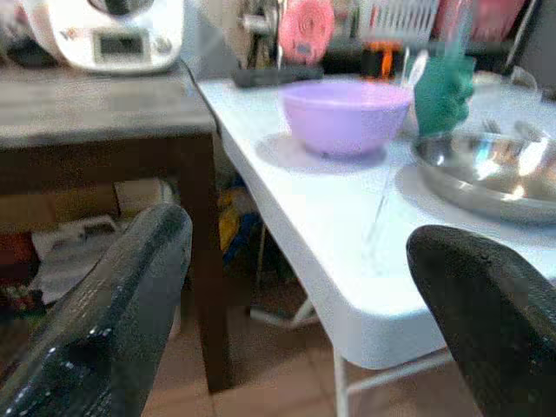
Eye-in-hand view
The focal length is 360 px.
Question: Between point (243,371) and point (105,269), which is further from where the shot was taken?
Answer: point (243,371)

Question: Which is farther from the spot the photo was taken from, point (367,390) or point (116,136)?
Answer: point (367,390)

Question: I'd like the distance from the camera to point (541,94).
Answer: 79.4 cm

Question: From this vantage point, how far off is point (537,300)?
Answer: 6.2 cm

